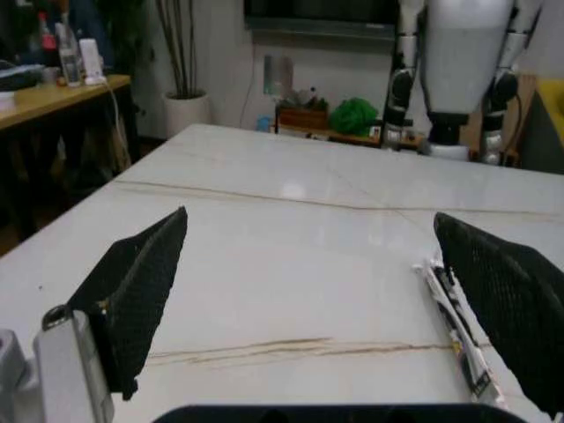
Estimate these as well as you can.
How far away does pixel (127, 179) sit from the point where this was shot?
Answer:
69cm.
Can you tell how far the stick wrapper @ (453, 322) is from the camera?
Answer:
36cm.
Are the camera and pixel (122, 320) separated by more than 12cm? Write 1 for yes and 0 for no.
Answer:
0
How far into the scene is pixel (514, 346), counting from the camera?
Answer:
8cm.
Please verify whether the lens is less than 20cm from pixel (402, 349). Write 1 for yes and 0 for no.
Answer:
0
